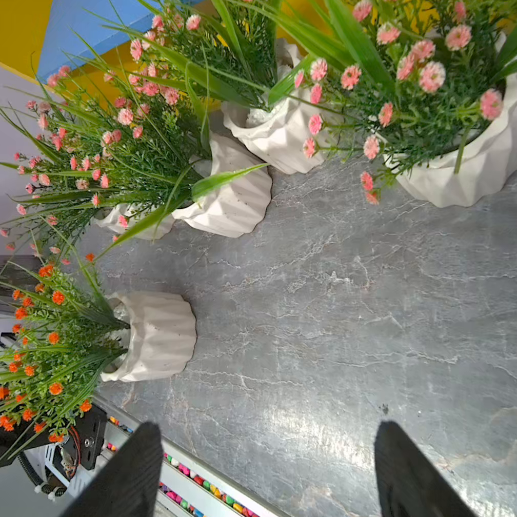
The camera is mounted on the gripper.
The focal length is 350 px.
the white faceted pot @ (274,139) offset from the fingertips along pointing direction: 236 mm.
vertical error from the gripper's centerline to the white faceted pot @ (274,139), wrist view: Up: 34 mm.
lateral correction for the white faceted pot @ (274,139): Right: 5 mm.
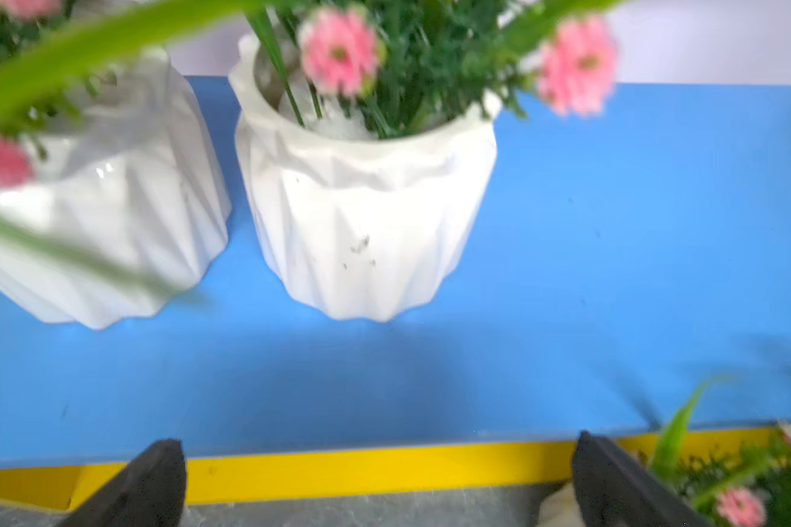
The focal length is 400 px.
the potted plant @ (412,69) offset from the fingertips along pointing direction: 41 mm.
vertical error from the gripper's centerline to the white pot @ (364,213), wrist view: Up: 42 mm.
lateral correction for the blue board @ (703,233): Right: 164 mm.
